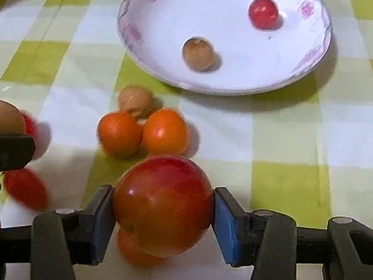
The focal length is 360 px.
Edge to edge, the small brown fruit located at (198, 53) spans 2.8 cm.
The small red tomato located at (264, 12) sits 30.9 cm from the camera.
